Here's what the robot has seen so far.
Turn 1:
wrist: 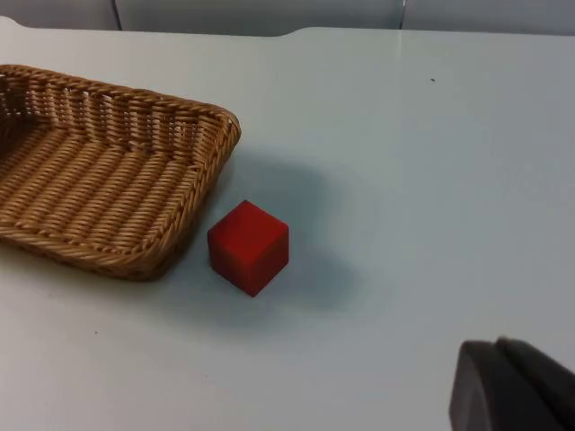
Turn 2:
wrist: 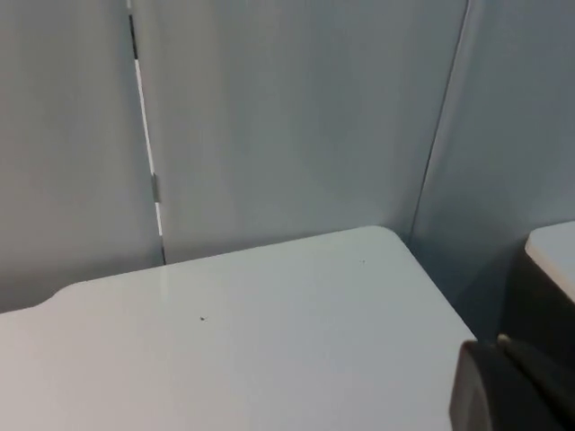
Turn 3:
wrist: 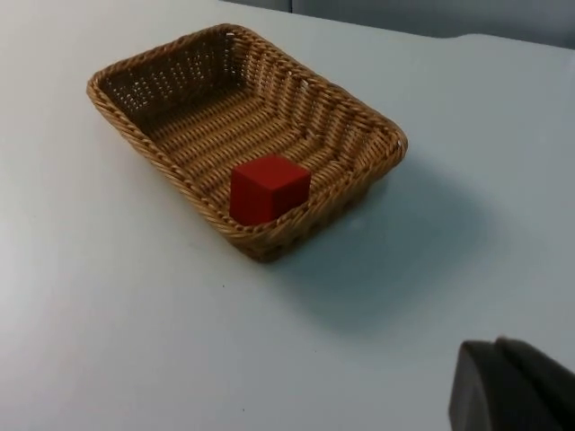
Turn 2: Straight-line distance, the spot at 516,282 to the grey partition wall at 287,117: sixty-two centimetres.
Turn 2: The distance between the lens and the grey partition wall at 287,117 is seventy-one centimetres.
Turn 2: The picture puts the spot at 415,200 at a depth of eighty-seven centimetres.
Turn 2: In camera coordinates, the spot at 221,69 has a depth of sixty-four centimetres.
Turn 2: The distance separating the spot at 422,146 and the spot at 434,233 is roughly eighteen centimetres.
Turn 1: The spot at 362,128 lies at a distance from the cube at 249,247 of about twenty-four centimetres.
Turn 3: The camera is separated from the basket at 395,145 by forty-nine centimetres.
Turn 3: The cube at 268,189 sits forty-four centimetres from the camera.
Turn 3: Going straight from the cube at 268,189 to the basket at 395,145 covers thirteen centimetres.
